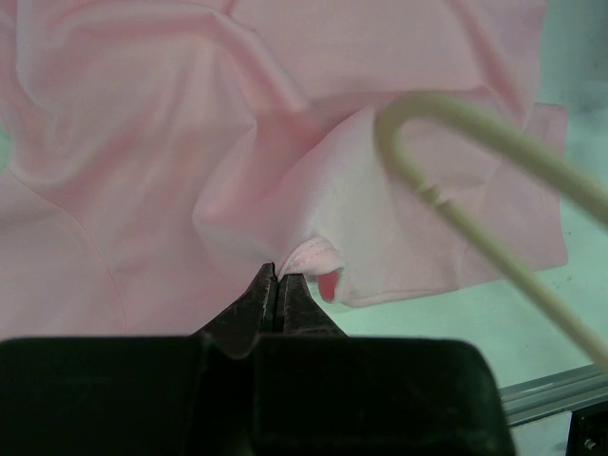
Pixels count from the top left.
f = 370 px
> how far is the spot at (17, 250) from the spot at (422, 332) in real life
32.1 centimetres.
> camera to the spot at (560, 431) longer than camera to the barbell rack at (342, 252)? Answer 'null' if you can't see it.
null
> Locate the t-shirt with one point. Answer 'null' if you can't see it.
(190, 143)
